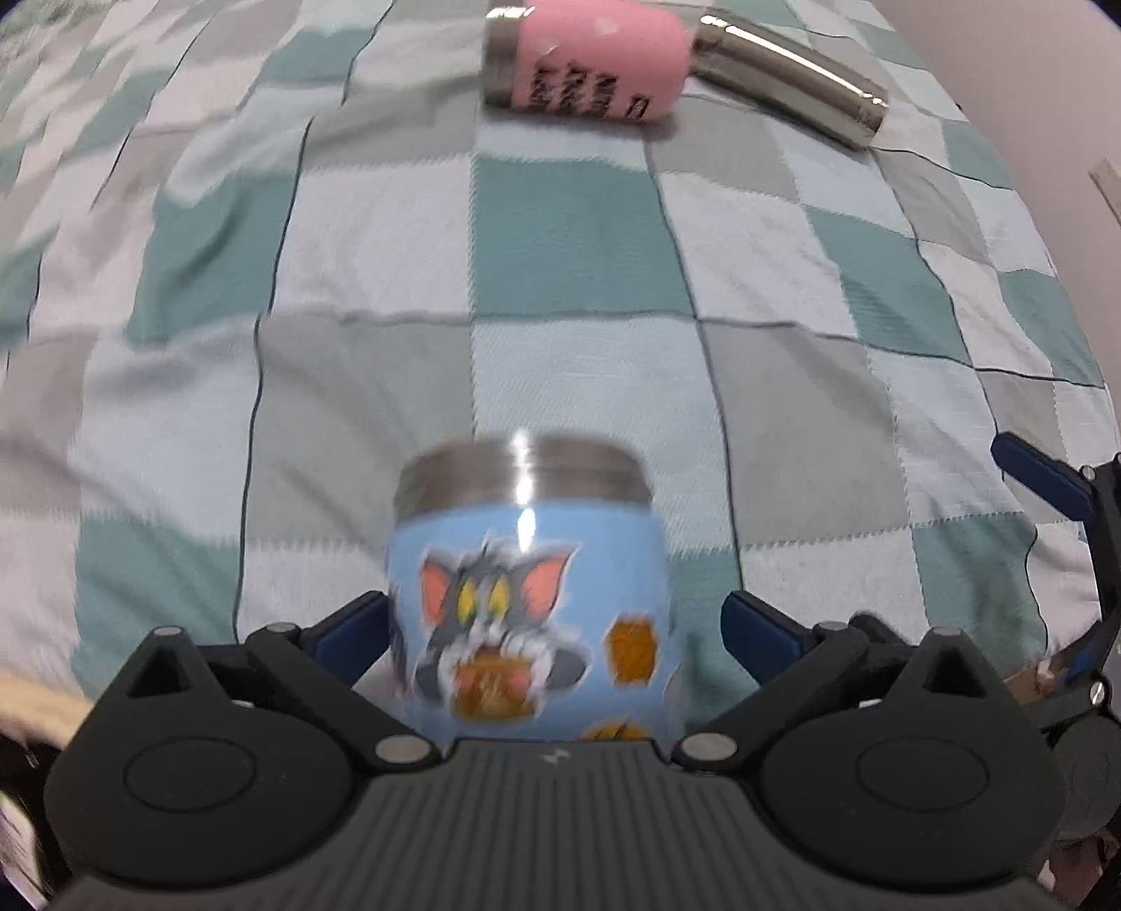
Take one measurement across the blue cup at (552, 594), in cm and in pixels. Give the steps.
Physical size ≈ 6.4 cm
Opposite edges: (395, 604), (667, 588)
Apparent size = √((667 - 395)² + (604 - 588)²) = 272 px
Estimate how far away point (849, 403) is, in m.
0.221
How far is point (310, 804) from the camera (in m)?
0.045
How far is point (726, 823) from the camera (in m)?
0.046
